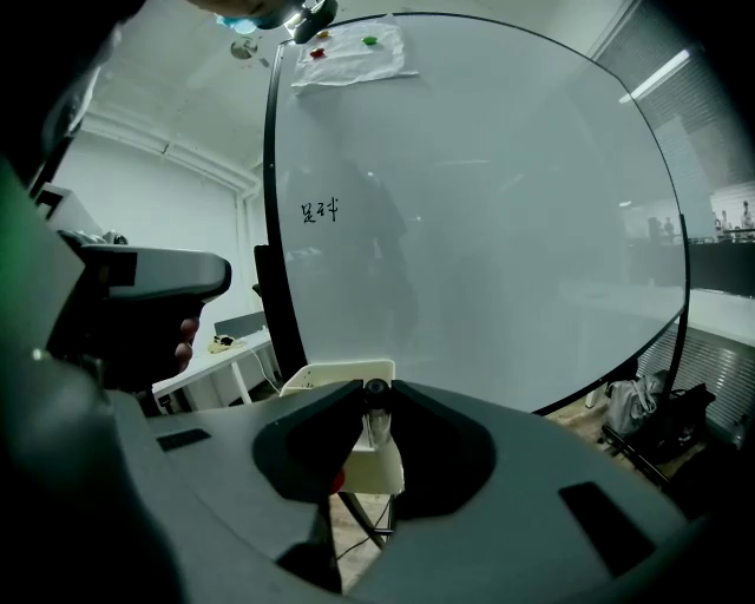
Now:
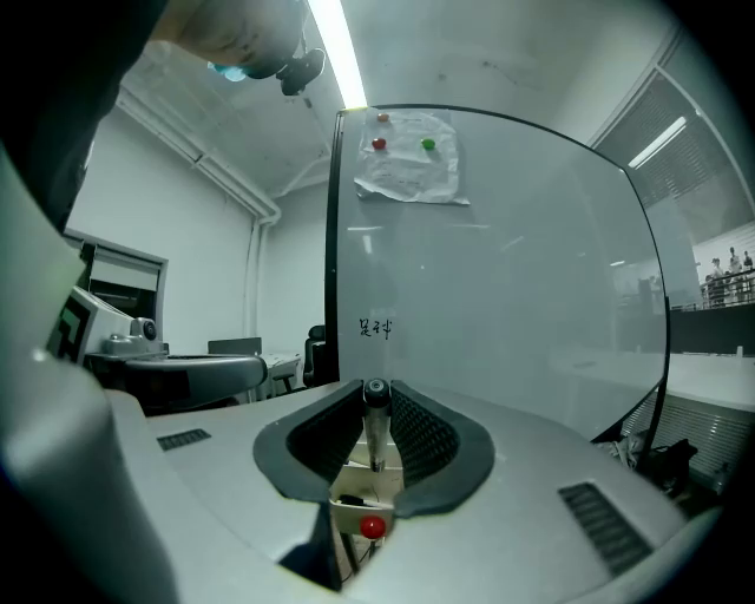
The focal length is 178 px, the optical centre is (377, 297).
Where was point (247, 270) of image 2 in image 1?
[238, 247]
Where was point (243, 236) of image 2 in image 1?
[227, 214]
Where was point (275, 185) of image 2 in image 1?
[250, 156]
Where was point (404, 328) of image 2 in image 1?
[353, 204]
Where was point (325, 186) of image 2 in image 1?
[301, 146]
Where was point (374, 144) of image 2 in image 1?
[312, 54]
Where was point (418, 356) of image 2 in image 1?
[377, 236]
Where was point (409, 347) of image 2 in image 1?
[364, 225]
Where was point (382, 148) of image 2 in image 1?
[321, 55]
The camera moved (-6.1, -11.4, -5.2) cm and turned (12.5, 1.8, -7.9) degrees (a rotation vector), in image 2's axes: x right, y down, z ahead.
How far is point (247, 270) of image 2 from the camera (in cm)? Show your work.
In image 1: (238, 247)
Lens distortion: too large to triangulate
Depth ≈ 214.4 cm
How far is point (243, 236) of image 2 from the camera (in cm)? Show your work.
In image 1: (227, 214)
Lens distortion: too large to triangulate
Depth ≈ 207.4 cm
